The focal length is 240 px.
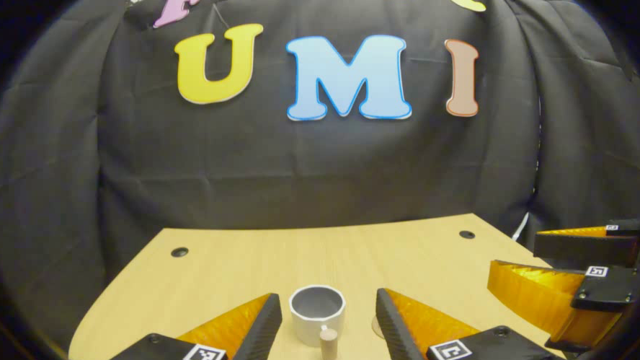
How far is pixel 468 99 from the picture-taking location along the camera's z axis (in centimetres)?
57.7

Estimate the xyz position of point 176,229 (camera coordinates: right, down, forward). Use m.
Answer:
(-0.518, 0.193, 0.694)

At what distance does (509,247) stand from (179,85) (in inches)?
46.60

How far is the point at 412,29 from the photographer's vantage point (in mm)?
518

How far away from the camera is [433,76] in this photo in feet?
1.85

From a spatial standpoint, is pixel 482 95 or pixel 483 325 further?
pixel 482 95

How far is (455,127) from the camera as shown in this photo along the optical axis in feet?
2.04

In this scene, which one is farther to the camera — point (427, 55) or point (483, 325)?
point (427, 55)

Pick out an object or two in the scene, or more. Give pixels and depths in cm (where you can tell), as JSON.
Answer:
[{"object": "wooden desktop", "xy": [225, 271], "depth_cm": 51.1}, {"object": "white cup", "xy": [317, 314]}, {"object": "coaster", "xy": [375, 327]}]

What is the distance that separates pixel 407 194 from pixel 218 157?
589 mm

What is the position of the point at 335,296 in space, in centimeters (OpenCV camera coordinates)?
(2.4, 21.1, 32.7)

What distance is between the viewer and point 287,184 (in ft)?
2.17

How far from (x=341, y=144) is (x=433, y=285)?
48.4cm

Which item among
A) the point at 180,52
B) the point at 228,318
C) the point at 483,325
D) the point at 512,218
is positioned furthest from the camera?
the point at 512,218

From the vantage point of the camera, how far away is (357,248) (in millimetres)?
620

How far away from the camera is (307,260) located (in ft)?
1.88

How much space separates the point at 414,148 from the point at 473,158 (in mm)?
221

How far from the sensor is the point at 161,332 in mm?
270
